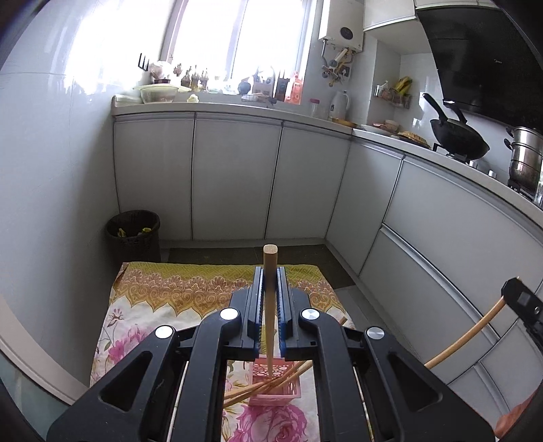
distance camera to the wooden chopstick at [270, 306] ... 12.9 centimeters
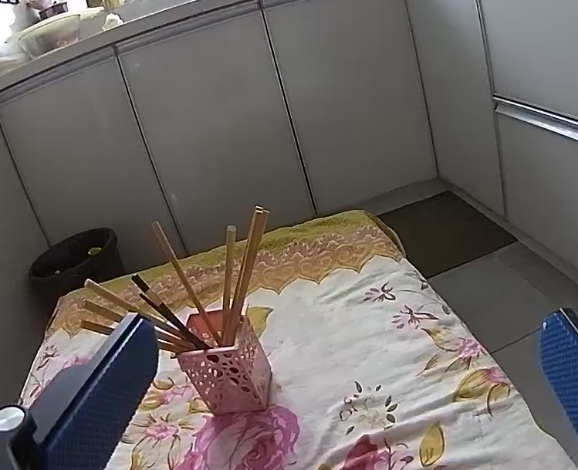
distance camera to the pink perforated holder at [227, 373] ... 49.0 centimeters
